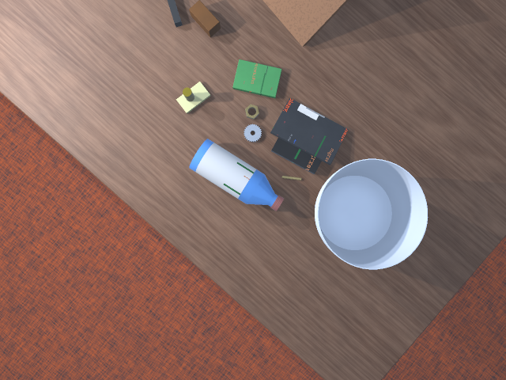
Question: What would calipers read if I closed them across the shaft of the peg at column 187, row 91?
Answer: ~1.7 centimeters

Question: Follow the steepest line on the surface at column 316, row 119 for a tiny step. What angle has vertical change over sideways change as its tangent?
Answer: ~15°

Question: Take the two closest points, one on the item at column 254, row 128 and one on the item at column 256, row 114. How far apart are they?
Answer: ~1.1 centimeters

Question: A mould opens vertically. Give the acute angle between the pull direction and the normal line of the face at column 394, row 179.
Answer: ~83°

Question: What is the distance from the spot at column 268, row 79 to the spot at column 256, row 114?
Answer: ~7.4 centimeters

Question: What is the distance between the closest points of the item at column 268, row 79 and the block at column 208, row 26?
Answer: ~7.5 centimeters

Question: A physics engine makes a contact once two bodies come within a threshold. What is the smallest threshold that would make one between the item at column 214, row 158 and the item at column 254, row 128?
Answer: ~4.6 centimeters

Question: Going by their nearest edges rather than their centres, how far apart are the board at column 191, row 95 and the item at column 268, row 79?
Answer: ~4.7 centimeters

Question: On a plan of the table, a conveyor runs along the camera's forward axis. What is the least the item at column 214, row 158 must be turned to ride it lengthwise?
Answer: ~58°

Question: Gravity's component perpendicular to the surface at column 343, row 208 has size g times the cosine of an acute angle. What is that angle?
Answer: ~0°

